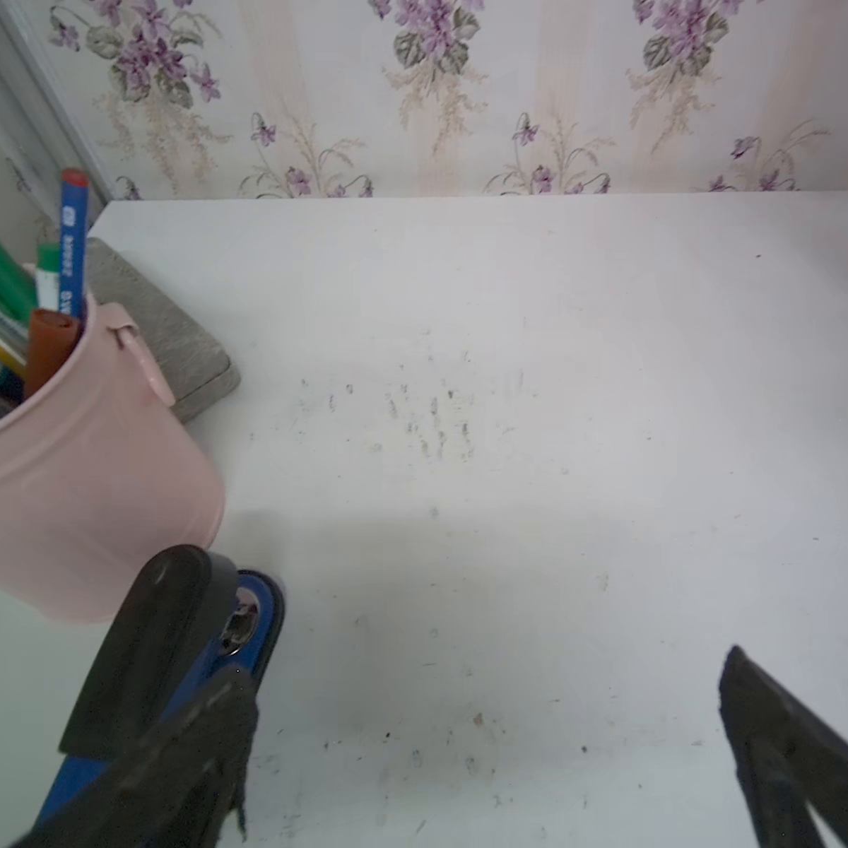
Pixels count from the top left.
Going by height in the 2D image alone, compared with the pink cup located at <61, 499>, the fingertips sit lower.
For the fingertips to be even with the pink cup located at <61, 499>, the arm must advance 0.067 meters.
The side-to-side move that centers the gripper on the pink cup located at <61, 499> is 0.142 meters left.
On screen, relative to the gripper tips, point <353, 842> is lower.
